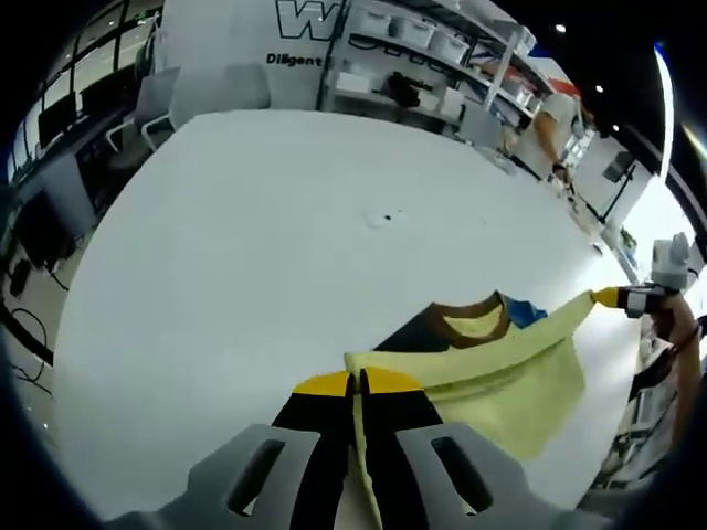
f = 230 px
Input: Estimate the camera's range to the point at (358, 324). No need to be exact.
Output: Depth: 9 inches.
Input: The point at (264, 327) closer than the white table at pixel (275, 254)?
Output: yes
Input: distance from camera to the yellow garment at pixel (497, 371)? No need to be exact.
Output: I'd estimate 8 inches.
